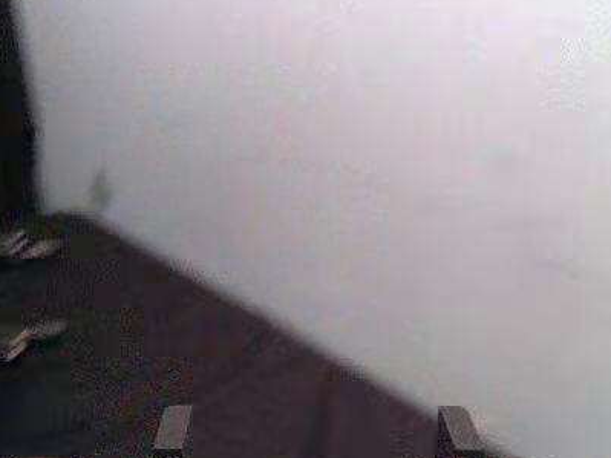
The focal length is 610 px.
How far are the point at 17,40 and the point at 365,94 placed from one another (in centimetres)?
68.6

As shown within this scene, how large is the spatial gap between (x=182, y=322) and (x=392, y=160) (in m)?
0.28

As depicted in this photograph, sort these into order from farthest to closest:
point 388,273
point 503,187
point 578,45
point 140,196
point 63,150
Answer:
point 63,150 → point 140,196 → point 388,273 → point 503,187 → point 578,45

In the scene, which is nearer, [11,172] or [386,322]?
[386,322]

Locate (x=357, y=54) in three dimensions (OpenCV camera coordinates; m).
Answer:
(0.040, -0.136, 0.473)

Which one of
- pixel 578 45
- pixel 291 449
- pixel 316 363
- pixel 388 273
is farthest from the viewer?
pixel 316 363

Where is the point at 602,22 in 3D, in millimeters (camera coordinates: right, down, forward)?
(167, -117, 344)

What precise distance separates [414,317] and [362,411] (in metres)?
0.09

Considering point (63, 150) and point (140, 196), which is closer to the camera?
point (140, 196)

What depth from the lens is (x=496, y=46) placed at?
0.39m

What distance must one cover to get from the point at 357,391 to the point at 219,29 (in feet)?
1.19

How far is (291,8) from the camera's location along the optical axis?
20.08 inches

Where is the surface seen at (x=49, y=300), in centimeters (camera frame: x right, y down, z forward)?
(-28.2, 7.9, 65.4)

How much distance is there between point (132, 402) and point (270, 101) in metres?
0.29

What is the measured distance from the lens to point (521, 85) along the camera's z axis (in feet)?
1.27

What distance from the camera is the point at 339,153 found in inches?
20.22

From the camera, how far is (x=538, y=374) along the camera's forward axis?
0.43 metres

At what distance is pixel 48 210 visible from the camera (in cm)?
101.6

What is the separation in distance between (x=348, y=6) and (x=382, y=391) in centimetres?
31.6

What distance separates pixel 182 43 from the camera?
24.90 inches

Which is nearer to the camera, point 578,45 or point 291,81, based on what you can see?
point 578,45

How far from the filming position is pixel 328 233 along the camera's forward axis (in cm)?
54.7

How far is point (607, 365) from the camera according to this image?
0.39 metres
